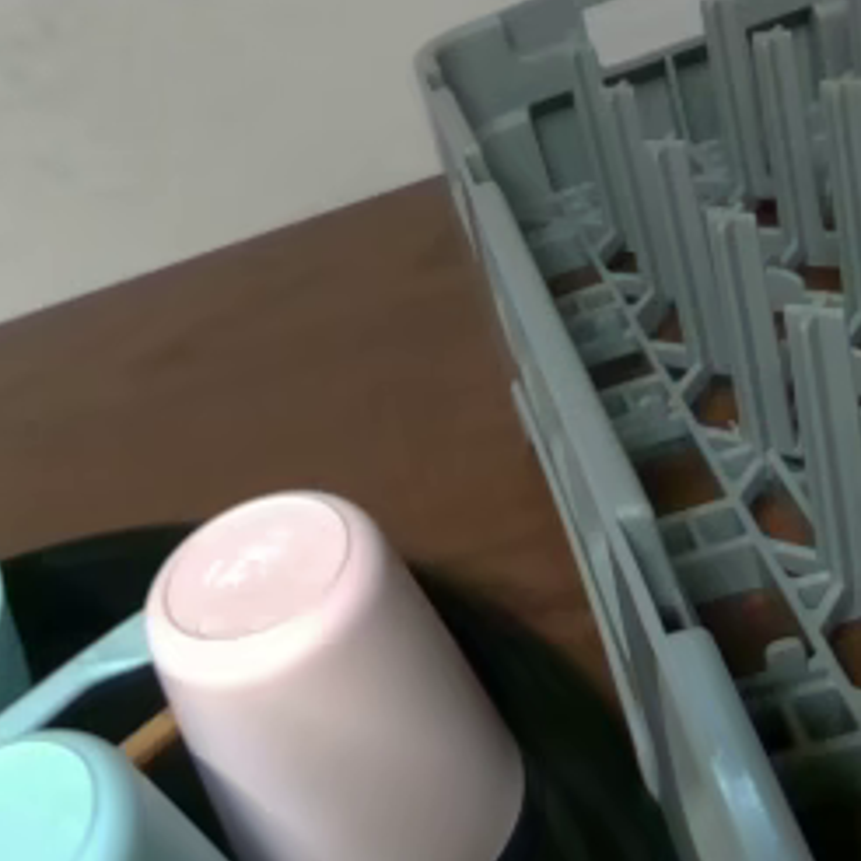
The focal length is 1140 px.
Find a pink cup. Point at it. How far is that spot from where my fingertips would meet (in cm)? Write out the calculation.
Where the fingertips would meet: at (309, 790), depth ~ 9.5 cm
Pink cup: at (358, 757), depth ~ 24.2 cm
Forward = object depth - fingertip depth = 24.2 - 9.5 = 14.7 cm
Right of the fingertips ~ 1.0 cm
Down from the fingertips ~ 4.7 cm
Straight-line distance = sqrt(forward**2 + right**2 + down**2) = sqrt(14.7**2 + 1.0**2 + 4.7**2) = 15.5 cm
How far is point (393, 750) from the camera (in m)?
0.245
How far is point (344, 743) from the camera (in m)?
0.240
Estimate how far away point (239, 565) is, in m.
0.254
